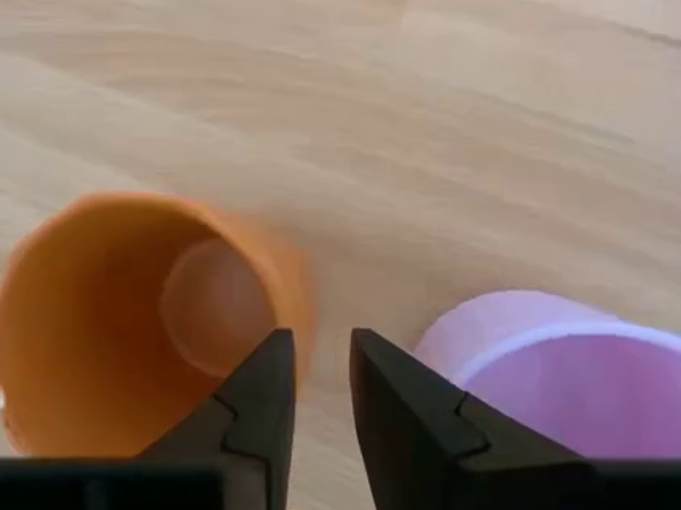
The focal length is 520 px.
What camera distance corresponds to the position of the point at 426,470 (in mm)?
68

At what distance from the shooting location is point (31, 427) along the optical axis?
0.433ft

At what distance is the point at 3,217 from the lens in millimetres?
232

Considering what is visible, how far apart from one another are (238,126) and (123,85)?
5.8 cm

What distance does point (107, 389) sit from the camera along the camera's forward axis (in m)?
0.168

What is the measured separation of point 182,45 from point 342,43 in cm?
7.8

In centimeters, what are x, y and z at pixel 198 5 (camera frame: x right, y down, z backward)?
(-7.3, -12.9, -26.0)

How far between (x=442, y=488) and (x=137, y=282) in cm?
16.6

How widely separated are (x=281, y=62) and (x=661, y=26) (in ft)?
0.548

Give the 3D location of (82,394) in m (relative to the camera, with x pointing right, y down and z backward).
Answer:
(-0.083, 0.045, -0.156)

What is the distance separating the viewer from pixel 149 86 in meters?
0.221

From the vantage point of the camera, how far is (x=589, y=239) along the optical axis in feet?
0.664

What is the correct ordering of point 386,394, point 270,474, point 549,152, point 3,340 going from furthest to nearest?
point 549,152 > point 3,340 > point 386,394 > point 270,474

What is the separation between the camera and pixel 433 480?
0.066m

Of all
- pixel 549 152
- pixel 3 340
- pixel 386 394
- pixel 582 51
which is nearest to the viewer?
pixel 386 394

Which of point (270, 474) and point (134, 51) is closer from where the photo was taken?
point (270, 474)

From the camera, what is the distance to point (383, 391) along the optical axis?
8.3 cm

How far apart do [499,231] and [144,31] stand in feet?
0.568

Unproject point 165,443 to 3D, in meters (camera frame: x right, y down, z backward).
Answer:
(-0.021, 0.023, -0.059)

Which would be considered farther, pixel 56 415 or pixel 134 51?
pixel 134 51

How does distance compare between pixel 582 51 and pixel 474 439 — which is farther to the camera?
pixel 582 51

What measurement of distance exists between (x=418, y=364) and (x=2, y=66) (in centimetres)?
24.7

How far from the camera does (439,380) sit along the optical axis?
8.3 cm
